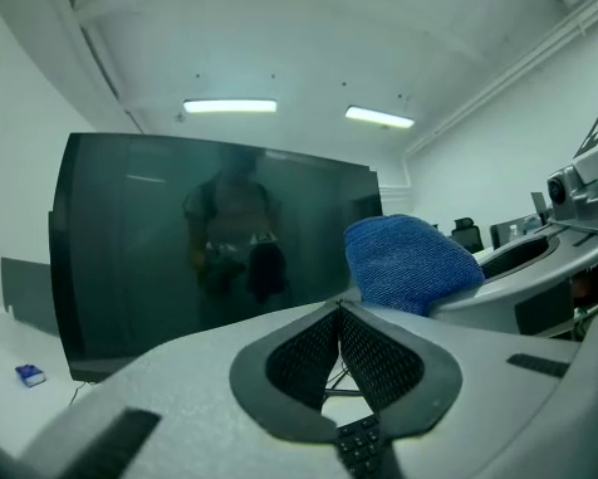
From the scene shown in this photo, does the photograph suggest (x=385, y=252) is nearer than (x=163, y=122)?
Yes

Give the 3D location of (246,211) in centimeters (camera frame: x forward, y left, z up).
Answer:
(30.0, 8.3, 4.2)

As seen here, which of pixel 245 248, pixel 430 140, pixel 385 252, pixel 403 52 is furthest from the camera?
pixel 430 140

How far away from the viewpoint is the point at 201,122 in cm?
285.6

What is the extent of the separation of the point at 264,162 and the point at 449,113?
3846 millimetres

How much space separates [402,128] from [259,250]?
13.507 ft

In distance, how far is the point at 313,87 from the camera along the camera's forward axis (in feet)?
7.370

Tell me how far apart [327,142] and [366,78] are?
1.418 metres

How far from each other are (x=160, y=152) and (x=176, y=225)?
0.109 m

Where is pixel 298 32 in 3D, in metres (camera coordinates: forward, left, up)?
(1.396, 0.118, 2.288)

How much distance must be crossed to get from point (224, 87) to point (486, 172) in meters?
4.113

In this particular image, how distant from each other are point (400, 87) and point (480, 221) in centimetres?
250.5

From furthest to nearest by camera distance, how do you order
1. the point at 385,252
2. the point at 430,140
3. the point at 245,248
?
the point at 430,140 → the point at 245,248 → the point at 385,252

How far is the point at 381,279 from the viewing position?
0.357 feet

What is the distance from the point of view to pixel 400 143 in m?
3.334

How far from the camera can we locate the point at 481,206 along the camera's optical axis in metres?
2.060

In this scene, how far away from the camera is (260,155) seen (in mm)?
303

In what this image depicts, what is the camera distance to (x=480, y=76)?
1.448 m

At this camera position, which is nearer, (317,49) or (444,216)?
(317,49)

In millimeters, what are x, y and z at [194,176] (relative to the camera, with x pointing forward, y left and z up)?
(262, 159, 88)

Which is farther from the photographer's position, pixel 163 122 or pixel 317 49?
pixel 163 122

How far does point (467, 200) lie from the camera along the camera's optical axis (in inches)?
89.28

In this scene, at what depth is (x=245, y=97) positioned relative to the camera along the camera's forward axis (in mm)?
2399
